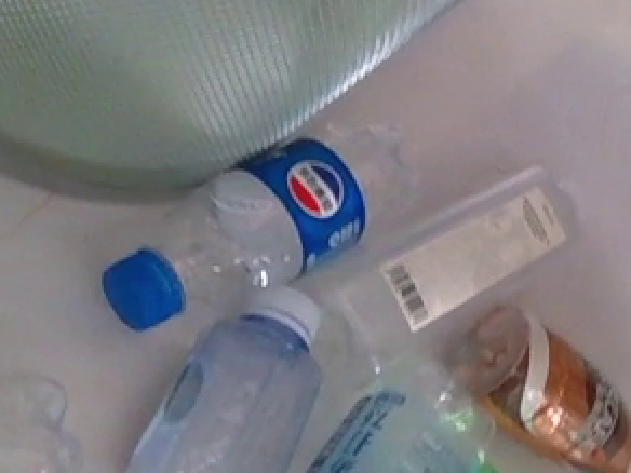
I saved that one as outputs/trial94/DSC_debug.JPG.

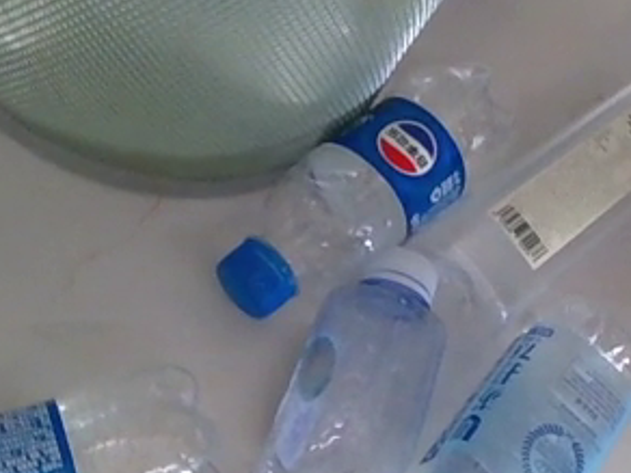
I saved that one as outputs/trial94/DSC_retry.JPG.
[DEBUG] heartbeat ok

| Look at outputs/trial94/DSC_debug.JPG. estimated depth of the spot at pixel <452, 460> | 36.4 centimeters |
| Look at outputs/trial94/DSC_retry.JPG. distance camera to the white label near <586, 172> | 38.7 centimeters |
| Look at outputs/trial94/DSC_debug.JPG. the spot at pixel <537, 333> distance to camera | 40.4 centimeters |
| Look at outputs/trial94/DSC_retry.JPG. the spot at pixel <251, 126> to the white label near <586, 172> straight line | 15.8 centimeters |
